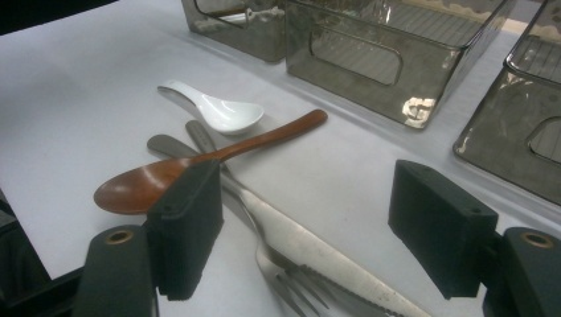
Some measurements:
The real-world distance between the knife at 318,254 and the white ceramic spoon at 216,110 is approximately 15.2 centimetres.
The depth of the fork at 278,263 is 16.7 centimetres.
Seen from the camera, the white ceramic spoon at 216,110 lies at a depth of 24.9 centimetres.
Measured from the camera, the closer of the spot at 351,151 and the wooden spoon at 146,185 is the wooden spoon at 146,185.
The depth at the knife at 318,254 is 15.9 centimetres.
Between the spot at 443,268 and the spot at 31,171, the object deeper in the scene is the spot at 31,171.
The estimated distance from the fork at 278,263 to the wooden spoon at 146,185 is 9.2 centimetres.
From the viewpoint of this photo, the spot at 53,77 is 31.0 centimetres away.
